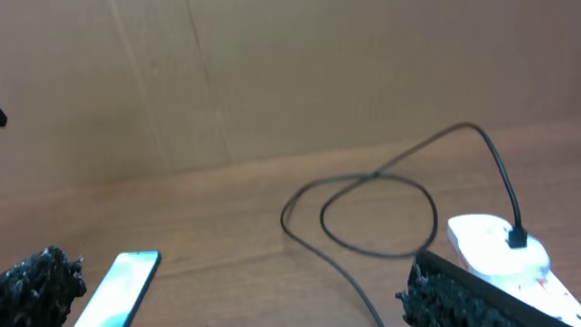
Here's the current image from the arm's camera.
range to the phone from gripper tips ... 0.43 meters
